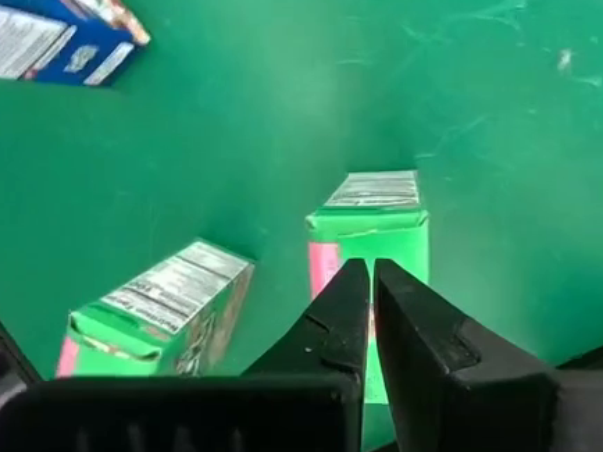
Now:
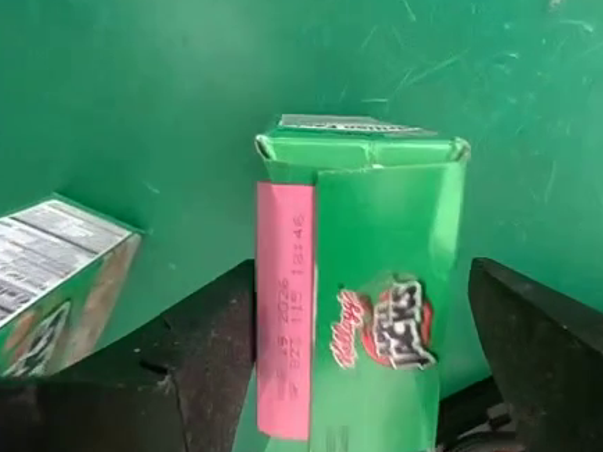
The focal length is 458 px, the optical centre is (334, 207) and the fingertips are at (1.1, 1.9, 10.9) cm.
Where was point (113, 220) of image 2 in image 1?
[236, 255]
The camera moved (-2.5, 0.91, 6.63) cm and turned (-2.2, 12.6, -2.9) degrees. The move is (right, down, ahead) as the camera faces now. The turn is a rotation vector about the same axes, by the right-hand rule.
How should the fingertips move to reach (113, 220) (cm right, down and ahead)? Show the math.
Same point in image 1: (236, 255)
Lens distortion: small
With the camera's turn undone = (236, 255) rotated by (2.2, -12.6, 2.9) degrees = (122, 232)
Shift in y = 232 − 220 = 12 px
Pixels from centre = 232 − 207 = 25 px
Depth = (focal length × move down − pixels from centre × move ahead) / shift = (458 × 0.91 − 25 × 6.63) / 12 = (416.78 − 165.75) / 12 = 251.03 / 12 = 20.9 cm
Right of the camera = (x − centre x) × depth / focal length = (113 − 334) × 20.9 / 458 = -10.1 cm
Down from the camera = (y − centre y) × depth / focal length = (220 − 207) × 20.9 / 458 = 0.6 cm
From the fingertips = (right, down, depth) − fingertips = (-10.1, 0.6, 20.9) − (1.1, 1.9, 10.9) = (-11.2, -1.3, 10.0) cm
Between the fingers? no
